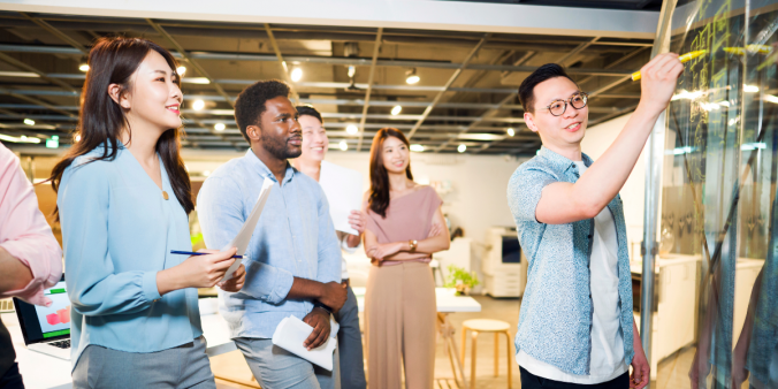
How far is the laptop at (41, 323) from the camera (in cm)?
182.6
